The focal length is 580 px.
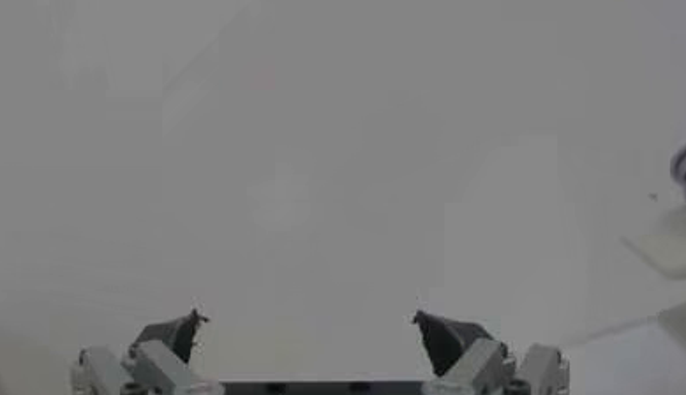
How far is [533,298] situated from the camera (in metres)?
0.656

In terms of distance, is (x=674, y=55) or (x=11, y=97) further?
(x=674, y=55)

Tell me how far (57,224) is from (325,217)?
0.930ft

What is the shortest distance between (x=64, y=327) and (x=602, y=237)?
588mm

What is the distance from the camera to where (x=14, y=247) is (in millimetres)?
583

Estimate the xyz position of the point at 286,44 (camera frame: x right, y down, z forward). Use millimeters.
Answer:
(-57, -151, 571)

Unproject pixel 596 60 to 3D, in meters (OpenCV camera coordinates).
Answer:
(0.250, -0.136, 0.603)

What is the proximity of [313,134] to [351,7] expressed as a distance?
0.425ft

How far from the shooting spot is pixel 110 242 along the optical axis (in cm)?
59.3

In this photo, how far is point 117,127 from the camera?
57.0 cm

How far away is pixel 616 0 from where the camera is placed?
1.941 ft

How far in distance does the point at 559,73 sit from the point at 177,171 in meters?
0.398

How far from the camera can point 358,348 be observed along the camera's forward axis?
2.135 ft

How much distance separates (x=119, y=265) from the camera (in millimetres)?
600

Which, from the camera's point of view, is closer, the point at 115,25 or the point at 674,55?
the point at 115,25

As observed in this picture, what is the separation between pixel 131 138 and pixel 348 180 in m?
0.227

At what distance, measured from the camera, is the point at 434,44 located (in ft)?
1.918

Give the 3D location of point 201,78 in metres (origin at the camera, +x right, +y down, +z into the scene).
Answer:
(-0.142, -0.119, 0.569)

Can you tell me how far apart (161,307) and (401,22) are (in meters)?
0.388

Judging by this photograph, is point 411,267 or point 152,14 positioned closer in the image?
point 152,14

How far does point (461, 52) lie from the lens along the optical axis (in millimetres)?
589
